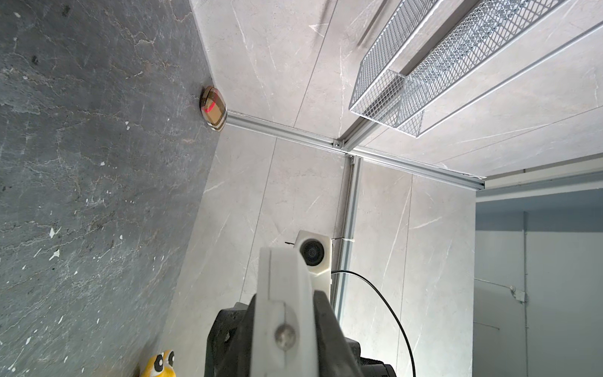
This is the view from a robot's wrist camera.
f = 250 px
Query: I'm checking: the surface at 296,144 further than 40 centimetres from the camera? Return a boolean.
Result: true
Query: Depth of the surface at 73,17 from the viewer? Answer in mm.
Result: 184
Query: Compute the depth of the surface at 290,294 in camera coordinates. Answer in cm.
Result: 7.6
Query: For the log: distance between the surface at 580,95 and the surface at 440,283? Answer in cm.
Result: 63.1
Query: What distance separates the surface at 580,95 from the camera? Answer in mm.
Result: 455
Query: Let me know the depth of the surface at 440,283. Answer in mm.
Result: 900
